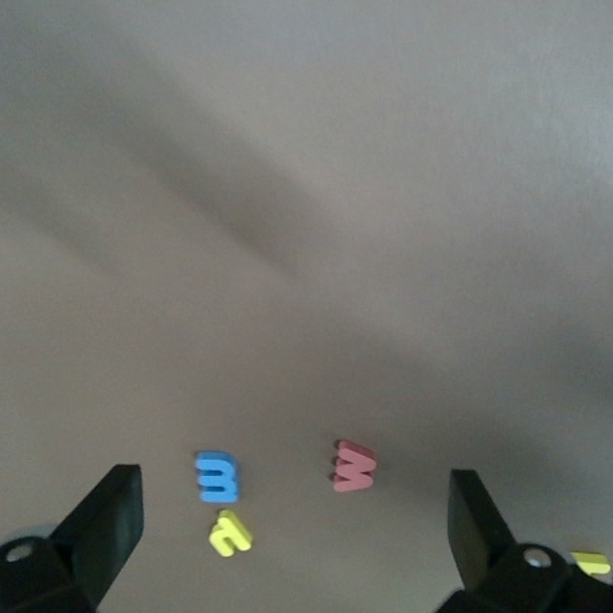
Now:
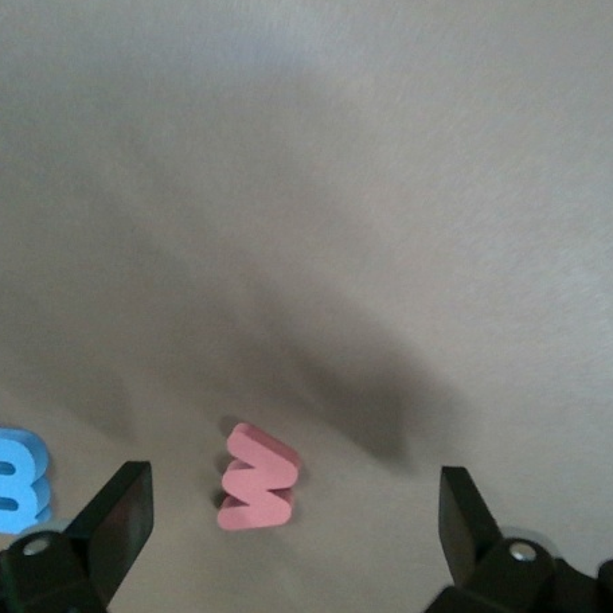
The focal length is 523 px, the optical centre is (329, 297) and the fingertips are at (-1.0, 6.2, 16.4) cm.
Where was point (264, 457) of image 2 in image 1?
[357, 457]
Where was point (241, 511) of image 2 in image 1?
[345, 483]
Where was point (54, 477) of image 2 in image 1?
[240, 473]
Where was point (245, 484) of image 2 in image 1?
[348, 470]
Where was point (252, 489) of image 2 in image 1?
[351, 473]
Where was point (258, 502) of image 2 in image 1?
[355, 478]
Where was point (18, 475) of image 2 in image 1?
[224, 475]
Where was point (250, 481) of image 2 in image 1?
[350, 469]
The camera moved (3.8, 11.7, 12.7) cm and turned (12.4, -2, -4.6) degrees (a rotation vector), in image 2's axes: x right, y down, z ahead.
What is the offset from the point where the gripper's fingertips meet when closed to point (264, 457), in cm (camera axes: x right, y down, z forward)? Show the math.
Match in image 1: (357, 457)
Lens distortion: small
Corrected for the turn = (357, 457) rotated by (-12.4, 2, 4.6) degrees = (360, 595)
Parallax in y = 595 - 457 = 138 px
Pixels from centre = 595 - 297 = 298 px
Depth = (focal length * move down - pixels from centre * move ahead) / parallax = (523 * 11.7 - 298 * 12.7) / 138 = (6119.1 - 3784.6) / 138 = 2334.5 / 138 = 16.9 cm
Right of the camera = (x - centre x) * depth / focal length = (264 - 329) * 16.9 / 523 = -2.1 cm
Down from the camera = (y - centre y) * depth / focal length = (457 - 297) * 16.9 / 523 = 5.2 cm
From the fingertips = (right, down, depth) - fingertips = (-2.1, 5.2, 16.9) - (-1.0, 6.2, 16.4) = (-1.1, -1.0, 0.5) cm
Between the fingers? maybe
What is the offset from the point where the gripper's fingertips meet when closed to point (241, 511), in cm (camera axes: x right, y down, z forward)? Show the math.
Match in image 1: (345, 483)
Lens distortion: small
Corrected for the turn = (345, 483) rotated by (-12.4, 2, 4.6) degrees = (345, 625)
Parallax in y = 625 - 511 = 114 px
Pixels from centre = 625 - 297 = 328 px
Depth = (focal length * move down - pixels from centre * move ahead) / parallax = (523 * 11.7 - 328 * 12.7) / 114 = (6119.1 - 4165.6) / 114 = 1953.5 / 114 = 17.1 cm
Right of the camera = (x - centre x) * depth / focal length = (241 - 329) * 17.1 / 523 = -2.9 cm
Down from the camera = (y - centre y) * depth / focal length = (511 - 297) * 17.1 / 523 = 7.0 cm
From the fingertips = (right, down, depth) - fingertips = (-2.9, 7.0, 17.1) - (-1.0, 6.2, 16.4) = (-1.9, 0.8, 0.7) cm
Between the fingers? maybe
